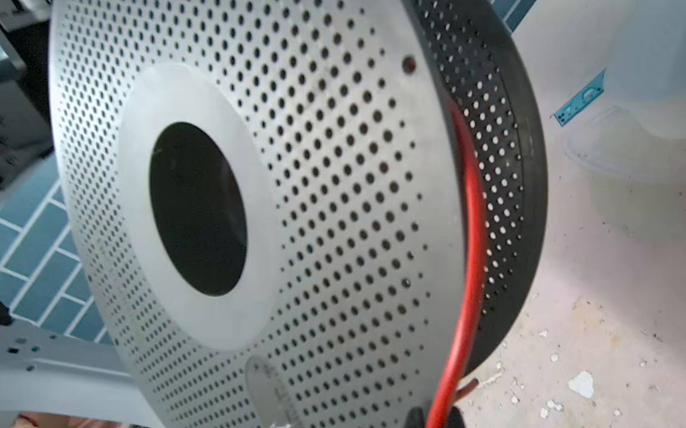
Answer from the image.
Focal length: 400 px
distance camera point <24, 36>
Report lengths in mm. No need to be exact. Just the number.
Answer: 296
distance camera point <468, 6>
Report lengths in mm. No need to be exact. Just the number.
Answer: 125
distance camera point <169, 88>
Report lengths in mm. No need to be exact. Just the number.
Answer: 135
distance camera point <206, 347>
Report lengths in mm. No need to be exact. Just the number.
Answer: 154
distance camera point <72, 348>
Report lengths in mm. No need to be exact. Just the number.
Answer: 468
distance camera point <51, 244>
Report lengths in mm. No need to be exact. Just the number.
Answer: 729
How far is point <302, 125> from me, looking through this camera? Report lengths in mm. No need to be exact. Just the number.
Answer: 99
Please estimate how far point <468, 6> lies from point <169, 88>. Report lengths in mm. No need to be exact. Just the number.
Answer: 97
